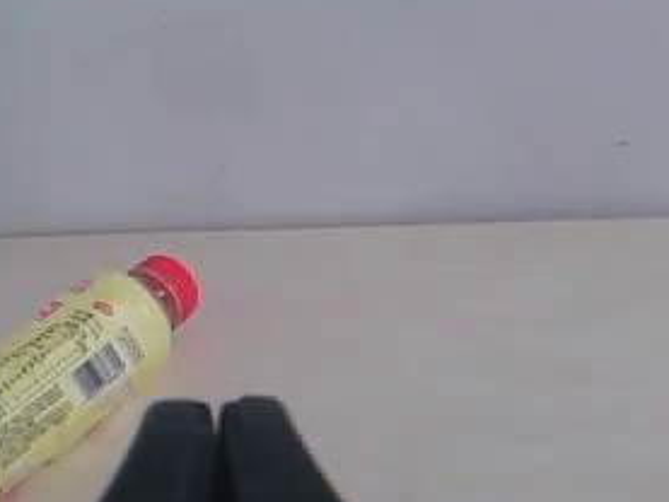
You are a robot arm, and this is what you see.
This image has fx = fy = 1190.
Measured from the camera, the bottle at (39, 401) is 21.8 inches away.
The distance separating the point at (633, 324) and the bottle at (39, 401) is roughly 11.3 inches.
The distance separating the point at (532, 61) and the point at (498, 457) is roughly 9.4 inches.
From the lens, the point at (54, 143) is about 29.5 inches away.
